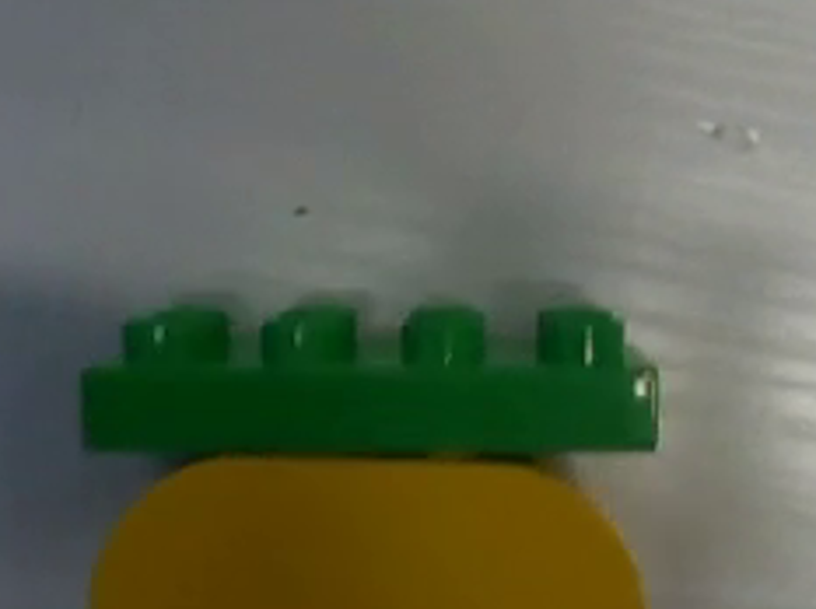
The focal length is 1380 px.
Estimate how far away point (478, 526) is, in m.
0.148
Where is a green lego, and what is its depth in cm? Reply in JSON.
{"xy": [439, 386], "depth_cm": 15.1}
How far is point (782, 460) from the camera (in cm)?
18.1
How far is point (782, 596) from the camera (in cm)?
18.4
